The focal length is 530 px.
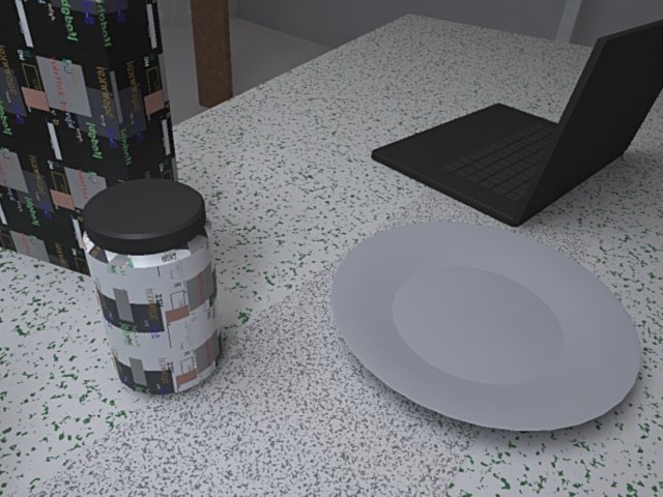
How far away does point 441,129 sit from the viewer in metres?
0.798

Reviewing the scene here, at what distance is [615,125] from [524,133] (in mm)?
166

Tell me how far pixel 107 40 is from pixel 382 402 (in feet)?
1.014

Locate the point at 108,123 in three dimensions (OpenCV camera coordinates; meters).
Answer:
(-0.157, -0.088, 0.386)

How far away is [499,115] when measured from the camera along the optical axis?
2.842ft

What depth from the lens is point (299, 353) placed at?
426 millimetres

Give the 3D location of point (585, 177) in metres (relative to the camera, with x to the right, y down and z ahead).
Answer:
(0.344, -0.096, 0.701)

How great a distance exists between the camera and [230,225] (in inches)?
22.59

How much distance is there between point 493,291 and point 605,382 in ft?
0.435

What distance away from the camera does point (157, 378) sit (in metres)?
0.371

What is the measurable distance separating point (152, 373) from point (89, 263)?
0.087m

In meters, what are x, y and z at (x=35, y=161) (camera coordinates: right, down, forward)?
(-0.233, -0.069, 0.436)

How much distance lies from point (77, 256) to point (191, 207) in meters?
0.202

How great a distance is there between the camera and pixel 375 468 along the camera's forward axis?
0.346 meters

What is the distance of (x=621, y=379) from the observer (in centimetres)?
39.2

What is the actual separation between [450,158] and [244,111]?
33.3cm

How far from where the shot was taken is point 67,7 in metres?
0.348

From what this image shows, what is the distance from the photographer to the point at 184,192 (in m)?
0.351
